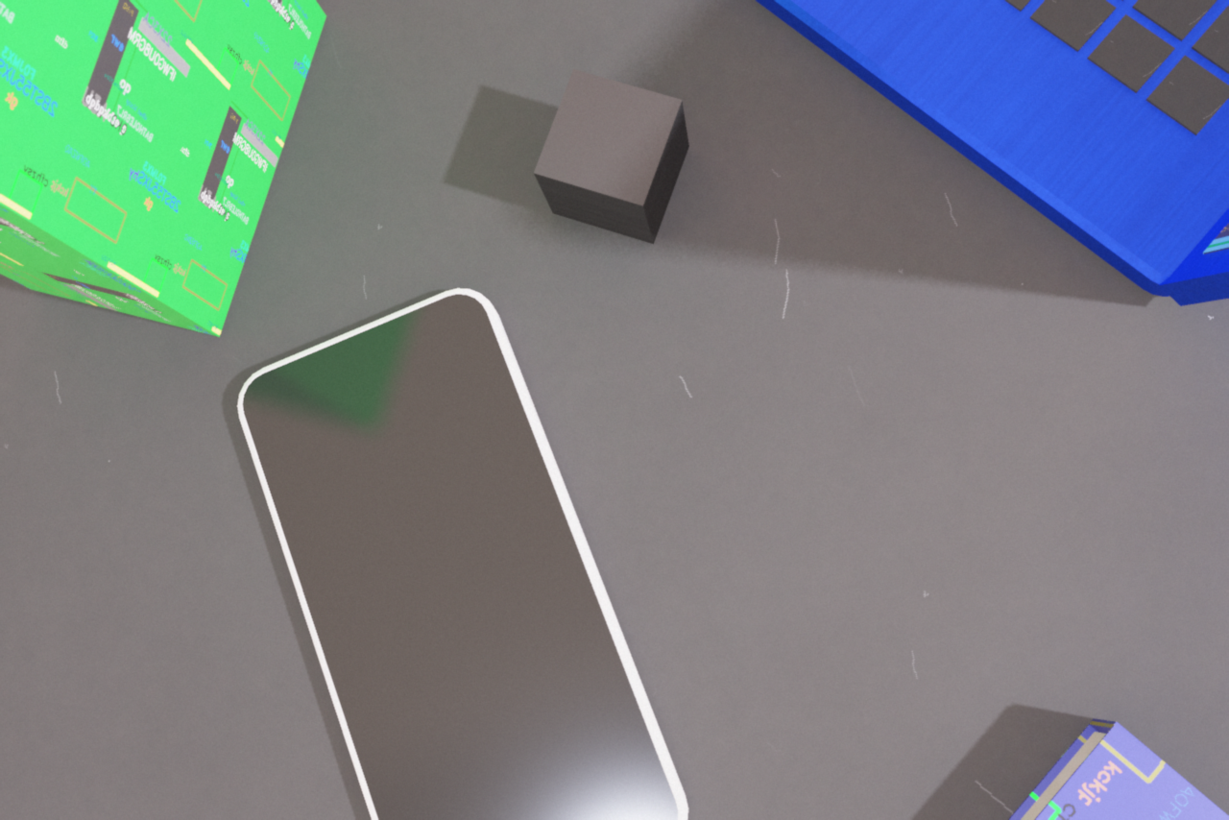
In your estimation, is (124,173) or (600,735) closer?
(124,173)

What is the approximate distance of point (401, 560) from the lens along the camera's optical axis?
1.129 ft

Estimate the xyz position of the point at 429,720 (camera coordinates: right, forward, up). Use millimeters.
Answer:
(-48, 335, -81)

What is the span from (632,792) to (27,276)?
0.22 metres

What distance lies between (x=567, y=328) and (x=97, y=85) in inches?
5.32

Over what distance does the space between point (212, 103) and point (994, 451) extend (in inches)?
8.85

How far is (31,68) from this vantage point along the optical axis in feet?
0.87

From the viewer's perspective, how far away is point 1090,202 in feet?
1.11

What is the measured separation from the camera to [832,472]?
13.52 inches

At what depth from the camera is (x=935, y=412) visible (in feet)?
1.13

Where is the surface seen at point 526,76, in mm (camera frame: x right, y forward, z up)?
(-26, 377, 98)

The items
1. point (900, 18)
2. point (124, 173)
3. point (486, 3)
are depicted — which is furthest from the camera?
point (486, 3)

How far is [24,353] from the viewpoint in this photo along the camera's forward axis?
1.241 feet

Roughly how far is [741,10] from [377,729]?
0.23m

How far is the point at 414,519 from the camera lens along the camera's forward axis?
13.62 inches

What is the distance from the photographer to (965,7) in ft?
1.16

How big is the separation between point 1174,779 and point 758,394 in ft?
0.45

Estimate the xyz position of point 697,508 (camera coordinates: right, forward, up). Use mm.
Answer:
(22, 346, -26)

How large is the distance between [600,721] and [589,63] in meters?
0.19

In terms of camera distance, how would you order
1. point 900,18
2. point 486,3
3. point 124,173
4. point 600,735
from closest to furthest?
point 124,173, point 600,735, point 900,18, point 486,3

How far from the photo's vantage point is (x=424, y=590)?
0.34 meters

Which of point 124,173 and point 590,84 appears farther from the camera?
point 590,84
